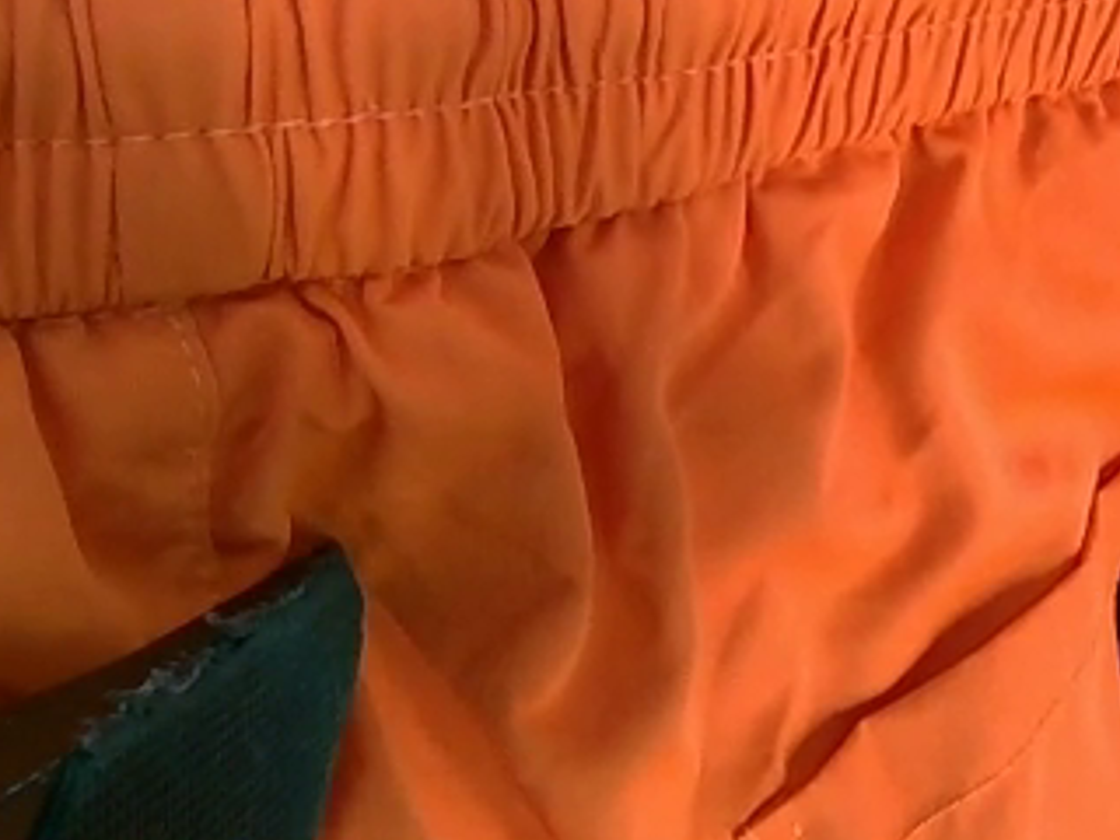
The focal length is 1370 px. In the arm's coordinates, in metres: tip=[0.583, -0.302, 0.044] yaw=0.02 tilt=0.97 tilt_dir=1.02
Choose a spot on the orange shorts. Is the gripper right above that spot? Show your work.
Orange shorts: pixel (736, 197)
Where the gripper would land: (700, 554)
Offset right in the picture ≈ 0.009 m
Offset up in the picture ≈ 0.040 m
Picture right, in the arm's axes = (cos(yaw), sin(yaw)) = (cos(0.02), sin(0.02)) = (1.000, 0.020)
Picture up, in the arm's axes = (-sin(yaw), cos(yaw)) = (-0.020, 1.000)
Move = offset right × picture right + offset up × picture up = 0.009 × (1.000, 0.020) + 0.040 × (-0.020, 1.000) = (0.008, 0.040) m
New position = tip + move = (0.583, -0.302) + (0.008, 0.040) = (0.591, -0.262) m
Distance to move = √(0.008² + 0.040²) = 0.041 m
Lined up (within 0.02 m)? 0.041 ≥ 0.02, so no
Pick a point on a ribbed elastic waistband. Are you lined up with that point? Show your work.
Ribbed elastic waistband: pixel (19, 22)
Where the gripper would land: (700, 554)
Offset right in the picture ≈ -0.065 m
Offset up in the picture ≈ 0.053 m
Picture right, in the arm's axes = (cos(yaw), sin(yaw)) = (cos(0.02), sin(0.02)) = (1.000, 0.020)
Picture up, in the arm's axes = (-sin(yaw), cos(yaw)) = (-0.020, 1.000)
Move = offset right × picture right + offset up × picture up = -0.065 × (1.000, 0.020) + 0.053 × (-0.020, 1.000) = (-0.066, 0.052) m
New position = tip + move = (0.583, -0.302) + (-0.066, 0.052) = (0.517, -0.250) m
Distance to move = √((-0.066)² + 0.052²) = 0.084 m
Lined up (within 0.02 m)? 0.084 ≥ 0.02, so no
